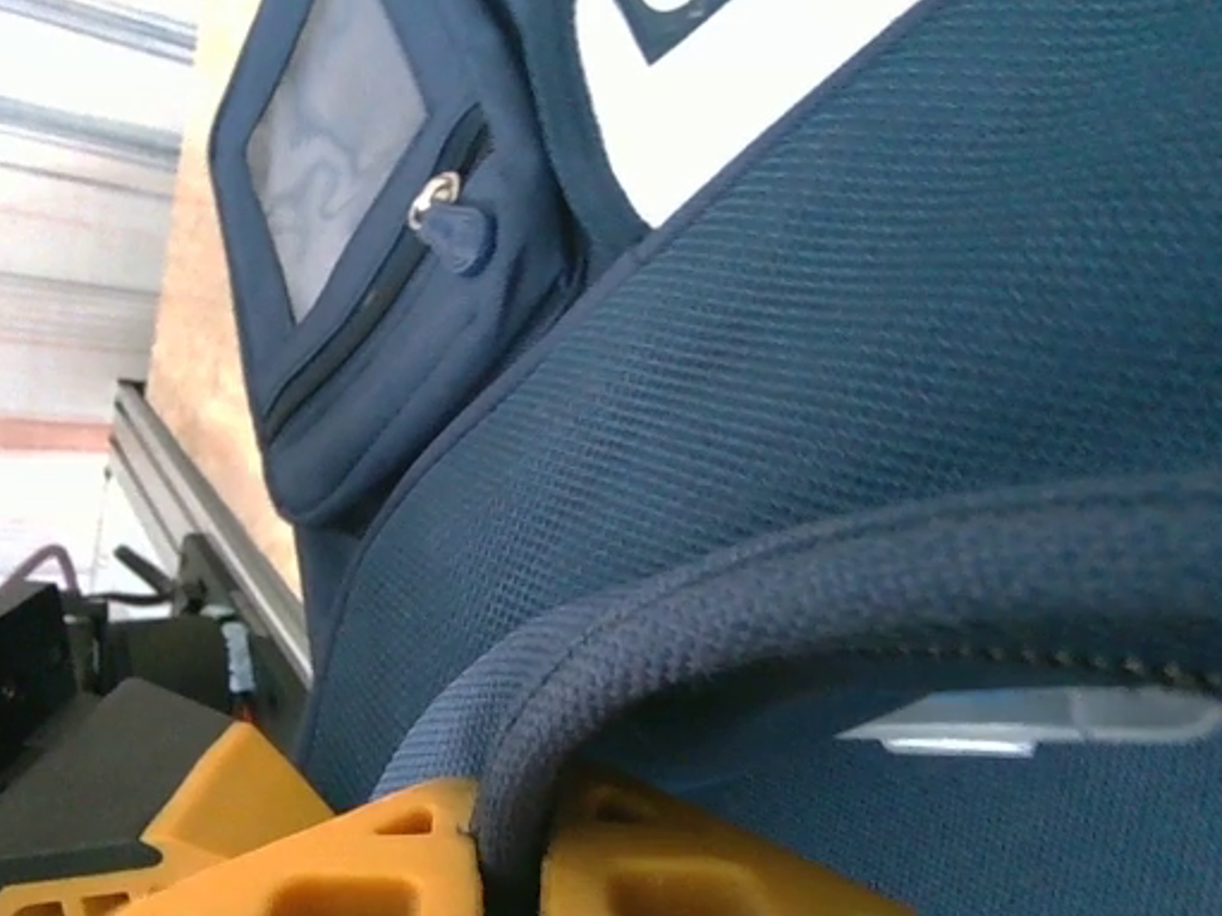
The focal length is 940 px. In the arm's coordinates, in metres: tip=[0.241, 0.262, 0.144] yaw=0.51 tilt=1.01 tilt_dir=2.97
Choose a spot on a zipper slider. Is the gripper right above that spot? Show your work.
Zipper slider: pixel (455, 228)
Where the gripper would land: (776, 757)
Offset right in the image ≈ -0.081 m
Offset up in the image ≈ 0.093 m
Image right, in the arm's axes = (cos(yaw), sin(yaw)) = (cos(0.51), sin(0.51)) = (0.873, 0.488)
Image up, in the arm's axes = (-sin(yaw), cos(yaw)) = (-0.488, 0.873)
Move = offset right × image right + offset up × image up = -0.081 × (0.873, 0.488) + 0.093 × (-0.488, 0.873) = (-0.116, 0.042) m
New position = tip + move = (0.241, 0.262) + (-0.116, 0.042) = (0.125, 0.304) m
Distance to move = √((-0.116)² + 0.042²) = 0.123 m
Lined up (within 0.02 m)? 0.123 ≥ 0.02, so no
